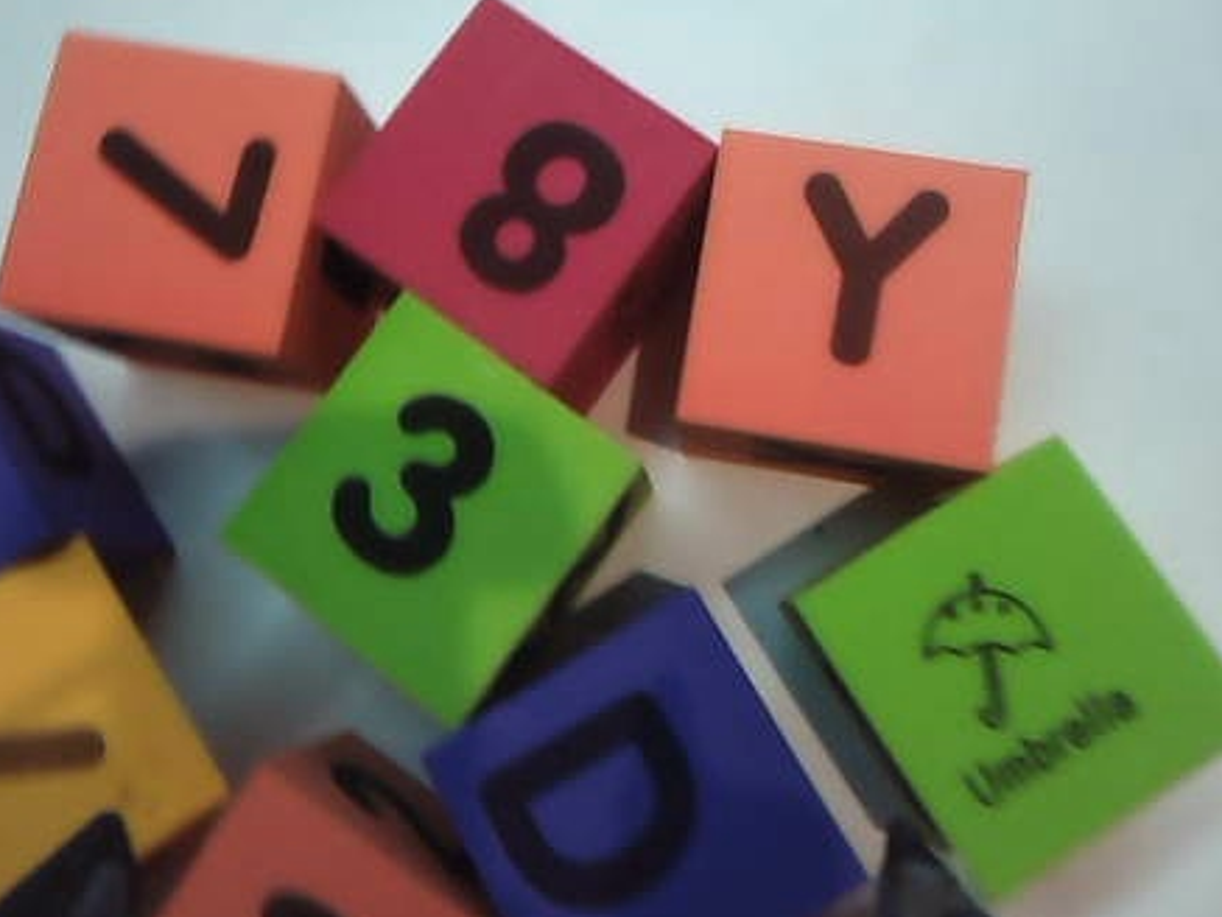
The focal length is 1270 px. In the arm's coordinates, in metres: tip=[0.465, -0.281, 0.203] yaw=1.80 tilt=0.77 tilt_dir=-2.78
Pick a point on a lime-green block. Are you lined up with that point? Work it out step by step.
Lime-green block: at (1019, 650)
Spot straight below the gripper: (642, 779)
Error right in the picture ≈ 0.056 m
Error up in the picture ≈ 0.020 m
Picture right, in the arm's axes = (cos(yaw), sin(yaw)) = (cos(1.80), sin(1.80)) = (-0.227, 0.974)
Picture up, in the arm's axes = (-sin(yaw), cos(yaw)) = (-0.974, -0.227)
Move = error right × picture right + error up × picture up = 0.056 × (-0.227, 0.974) + 0.020 × (-0.974, -0.227) = (-0.032, 0.050) m
Target = tip + move = (0.465, -0.281) + (-0.032, 0.050) = (0.433, -0.231) m
Distance to move = √((-0.032)² + 0.050²) = 0.059 m
Lined up (within 0.02 m)? 0.059 ≥ 0.02, so no
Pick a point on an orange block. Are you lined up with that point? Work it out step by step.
Orange block: at (857, 272)
Spot straight below the gripper: (642, 779)
Error right in the picture ≈ 0.034 m
Error up in the picture ≈ 0.078 m
Picture right, in the arm's axes = (cos(yaw), sin(yaw)) = (cos(1.80), sin(1.80)) = (-0.227, 0.974)
Picture up, in the arm's axes = (-sin(yaw), cos(yaw)) = (-0.974, -0.227)
Move = error right × picture right + error up × picture up = 0.034 × (-0.227, 0.974) + 0.078 × (-0.974, -0.227) = (-0.084, 0.015) m
Target = tip + move = (0.465, -0.281) + (-0.084, 0.015) = (0.381, -0.266) m
Distance to move = √((-0.084)² + 0.015²) = 0.085 m
Lined up (within 0.02 m)? 0.085 ≥ 0.02, so no
